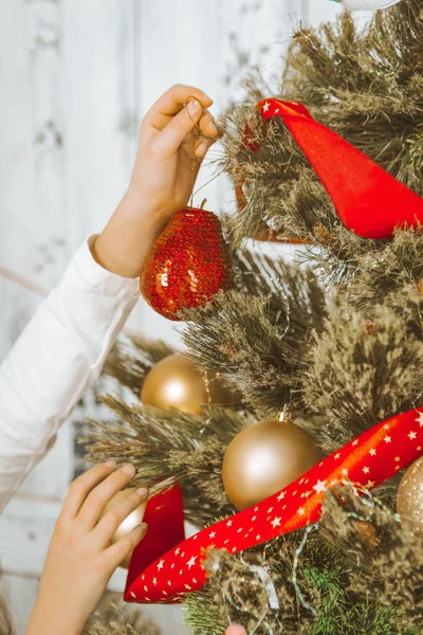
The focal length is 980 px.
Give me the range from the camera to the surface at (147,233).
98.8 cm
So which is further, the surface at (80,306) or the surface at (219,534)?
The surface at (80,306)
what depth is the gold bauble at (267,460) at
79.2 cm
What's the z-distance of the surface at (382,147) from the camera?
83.8 cm
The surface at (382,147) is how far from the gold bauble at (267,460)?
28.3 cm
